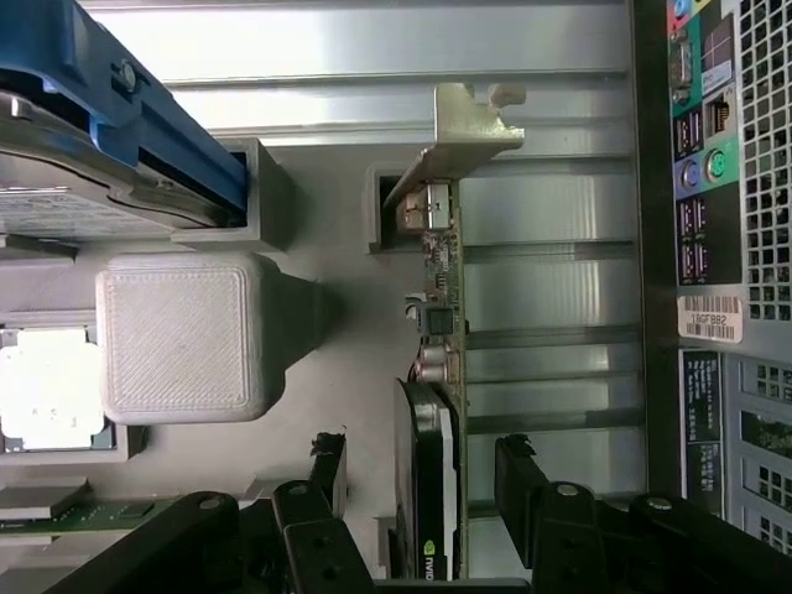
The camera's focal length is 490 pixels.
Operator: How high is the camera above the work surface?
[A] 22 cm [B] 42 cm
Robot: A
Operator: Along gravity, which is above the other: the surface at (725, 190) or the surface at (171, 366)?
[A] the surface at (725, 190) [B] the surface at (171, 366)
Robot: B
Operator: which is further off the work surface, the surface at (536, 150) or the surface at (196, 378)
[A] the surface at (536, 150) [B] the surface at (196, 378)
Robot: B
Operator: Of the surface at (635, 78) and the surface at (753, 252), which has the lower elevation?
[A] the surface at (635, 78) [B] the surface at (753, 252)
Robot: A
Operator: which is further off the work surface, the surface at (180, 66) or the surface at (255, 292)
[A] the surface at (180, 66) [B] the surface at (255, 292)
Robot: B
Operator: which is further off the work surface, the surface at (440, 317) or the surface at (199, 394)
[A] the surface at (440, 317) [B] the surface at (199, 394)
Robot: B
